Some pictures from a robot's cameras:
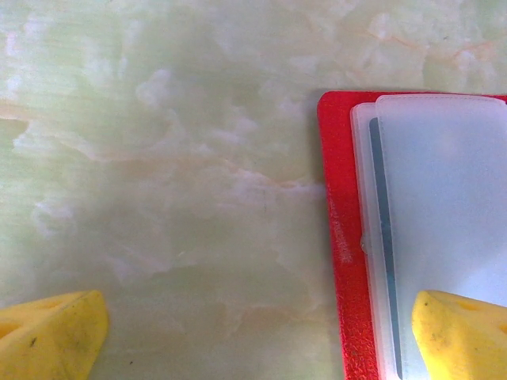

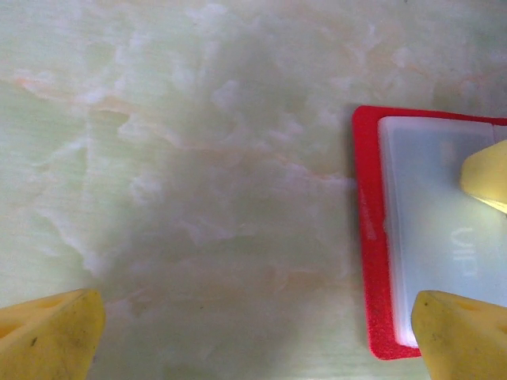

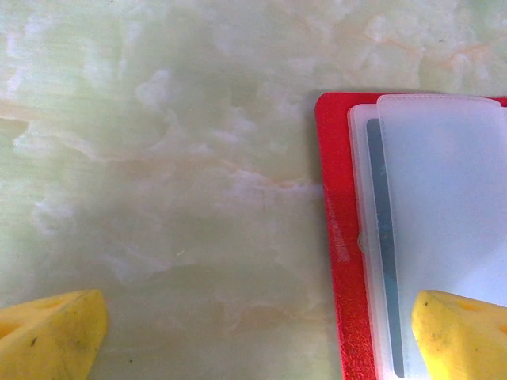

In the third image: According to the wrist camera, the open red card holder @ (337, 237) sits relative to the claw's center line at 7 millimeters up.
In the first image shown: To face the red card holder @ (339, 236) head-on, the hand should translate 27 millimeters to the right and 8 millimeters up.
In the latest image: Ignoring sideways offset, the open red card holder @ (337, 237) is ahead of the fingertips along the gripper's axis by 15 millimeters.
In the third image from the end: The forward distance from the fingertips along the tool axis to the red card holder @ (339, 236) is 15 millimeters.
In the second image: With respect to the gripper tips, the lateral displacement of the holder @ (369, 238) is 46 millimeters to the right.
